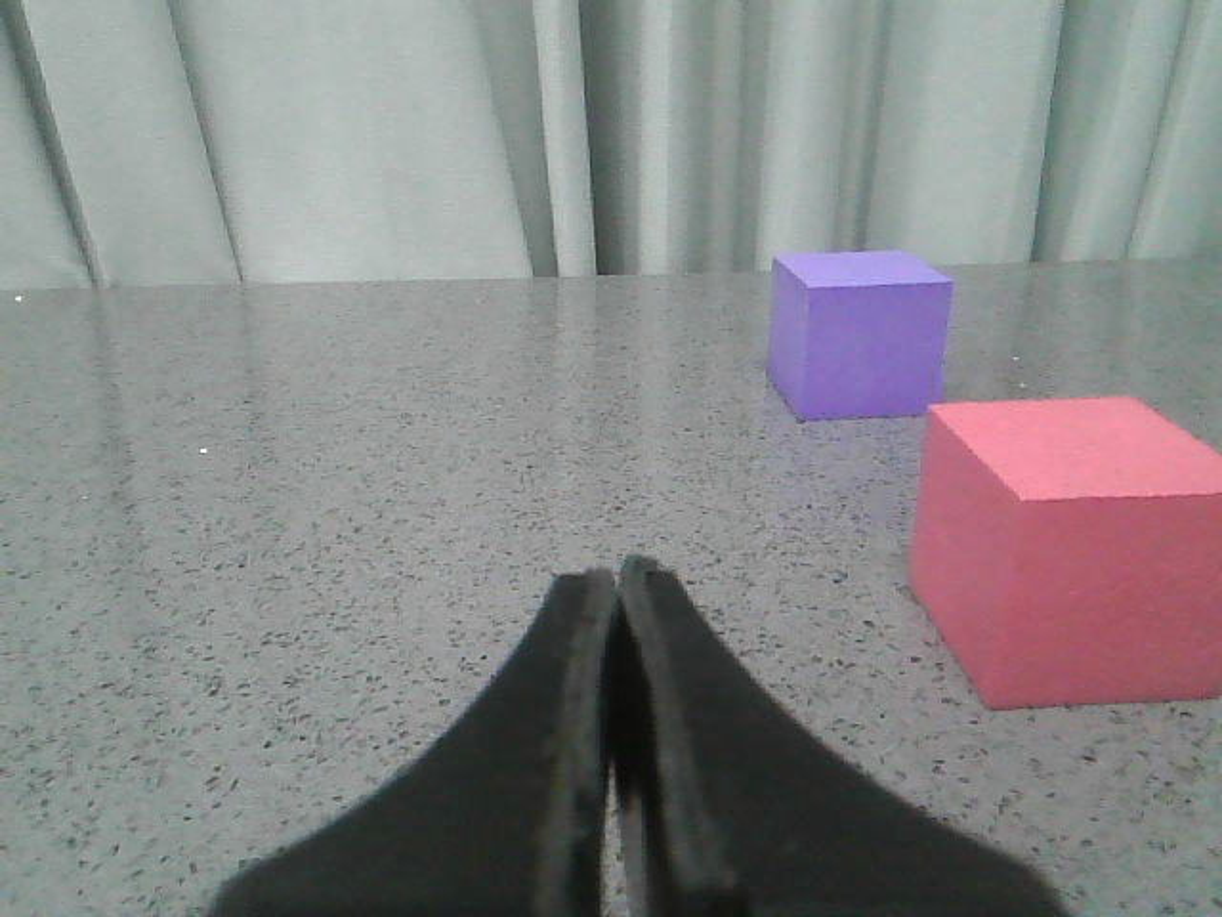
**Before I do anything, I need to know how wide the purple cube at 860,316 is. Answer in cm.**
7.9

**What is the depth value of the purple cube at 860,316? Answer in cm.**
38.6

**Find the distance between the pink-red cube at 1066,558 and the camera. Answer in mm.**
217

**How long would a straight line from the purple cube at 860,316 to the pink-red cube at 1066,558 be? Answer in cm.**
18.5

